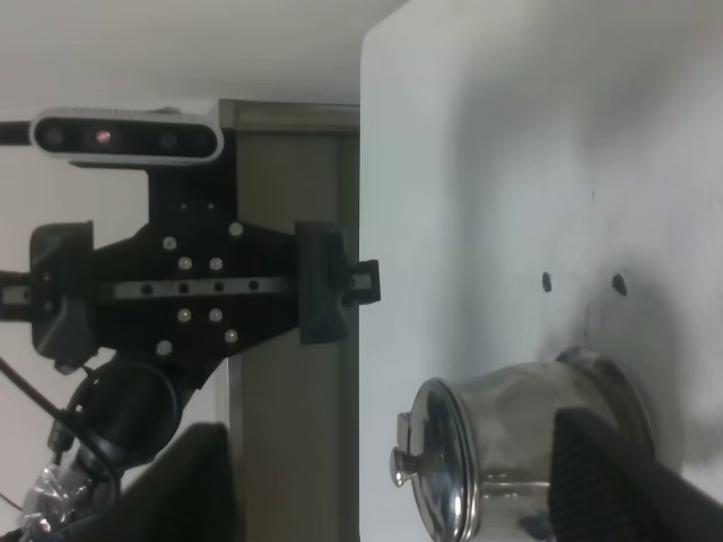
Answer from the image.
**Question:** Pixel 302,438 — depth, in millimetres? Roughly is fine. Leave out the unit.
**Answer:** 1385

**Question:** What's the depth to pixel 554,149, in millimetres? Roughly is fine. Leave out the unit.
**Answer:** 439

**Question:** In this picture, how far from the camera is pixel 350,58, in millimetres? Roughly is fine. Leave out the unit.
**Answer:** 1000

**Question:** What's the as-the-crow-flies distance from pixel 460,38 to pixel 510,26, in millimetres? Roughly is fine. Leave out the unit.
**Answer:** 98

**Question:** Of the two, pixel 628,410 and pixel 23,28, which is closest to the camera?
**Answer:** pixel 628,410

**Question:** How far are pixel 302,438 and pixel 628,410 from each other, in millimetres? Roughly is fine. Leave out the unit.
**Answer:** 1102

